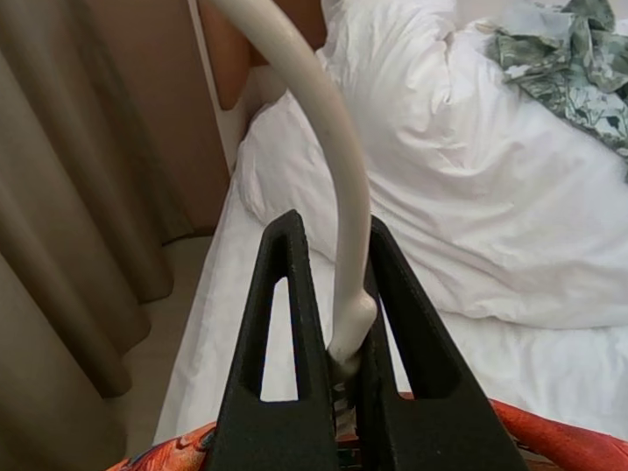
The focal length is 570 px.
| the spot at pixel (292, 152) depth from viewpoint (centimetres) | 119 |
| range to the spot at pixel (158, 231) (centimetres) | 226 |
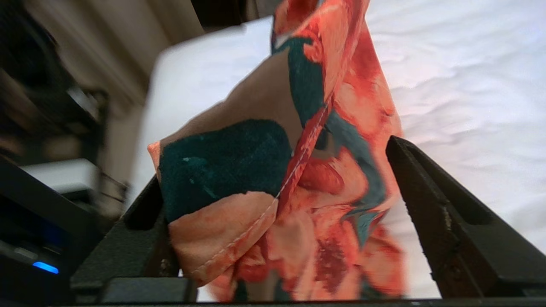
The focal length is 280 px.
| the spot at pixel (415, 53) depth from viewpoint (centimetres) | 51 |
| range to the spot at pixel (182, 103) (centimetres) | 61 |
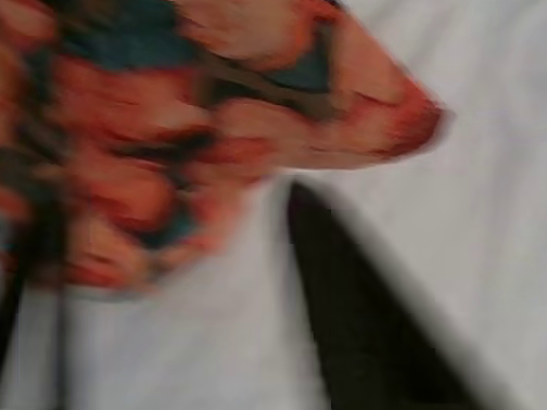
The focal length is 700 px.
| the spot at pixel (202, 286) depth from viewpoint (centimetres) | 69 |
| range to the spot at pixel (271, 308) (centimetres) | 69 |
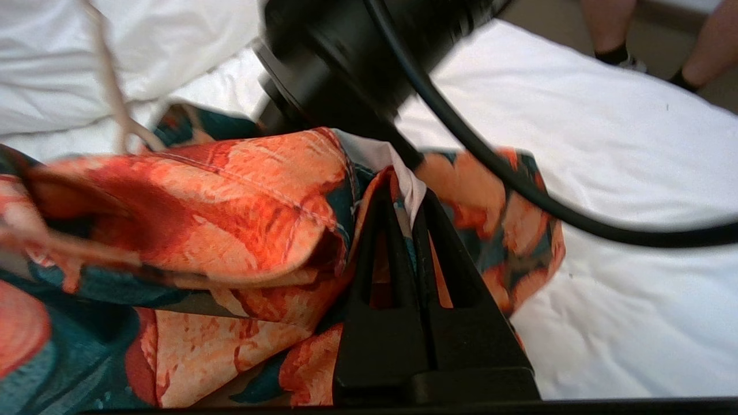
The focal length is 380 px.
| the spot at pixel (556, 187) depth from viewpoint (centimetres) | 46 |
| range to the spot at pixel (526, 119) (centimetres) | 53 |
